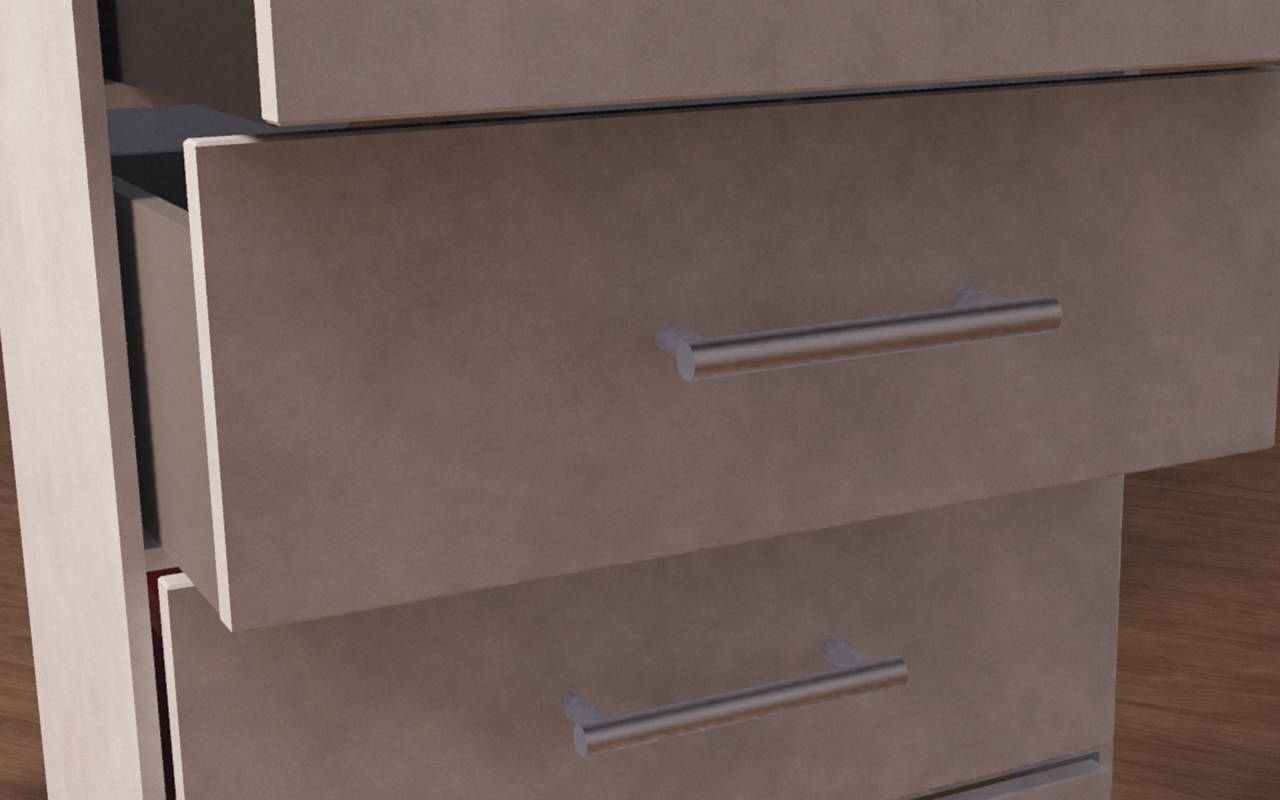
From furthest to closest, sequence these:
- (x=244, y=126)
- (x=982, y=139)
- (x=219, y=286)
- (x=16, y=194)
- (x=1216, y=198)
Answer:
(x=244, y=126) > (x=16, y=194) > (x=1216, y=198) > (x=982, y=139) > (x=219, y=286)

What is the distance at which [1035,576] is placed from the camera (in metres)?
0.748

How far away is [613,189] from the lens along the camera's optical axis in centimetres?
54.7

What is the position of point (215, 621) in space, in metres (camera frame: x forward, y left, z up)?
(0.603, 0.132, -0.069)

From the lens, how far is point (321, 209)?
0.510 meters

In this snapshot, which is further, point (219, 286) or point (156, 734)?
point (156, 734)

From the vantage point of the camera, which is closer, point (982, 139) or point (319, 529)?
point (319, 529)

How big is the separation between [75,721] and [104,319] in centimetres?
21.0

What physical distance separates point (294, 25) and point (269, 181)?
3.50 inches

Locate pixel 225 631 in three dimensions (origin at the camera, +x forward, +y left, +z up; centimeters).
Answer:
(60.5, 12.9, -7.2)

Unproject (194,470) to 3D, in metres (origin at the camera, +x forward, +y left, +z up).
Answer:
(0.548, 0.126, -0.020)

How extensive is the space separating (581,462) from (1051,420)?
169mm

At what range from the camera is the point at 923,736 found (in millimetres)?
740

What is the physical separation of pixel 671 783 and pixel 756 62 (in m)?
0.311

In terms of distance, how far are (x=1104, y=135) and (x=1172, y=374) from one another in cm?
8.8

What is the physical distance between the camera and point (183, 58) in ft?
1.638

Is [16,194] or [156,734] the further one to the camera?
[16,194]

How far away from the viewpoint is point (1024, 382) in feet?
2.055

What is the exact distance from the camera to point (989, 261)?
0.610 m

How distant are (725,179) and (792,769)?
0.253 m

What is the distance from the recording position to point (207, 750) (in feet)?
2.004

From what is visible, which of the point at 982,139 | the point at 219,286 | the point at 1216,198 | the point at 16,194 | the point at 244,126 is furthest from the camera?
the point at 244,126

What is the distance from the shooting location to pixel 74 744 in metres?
0.734
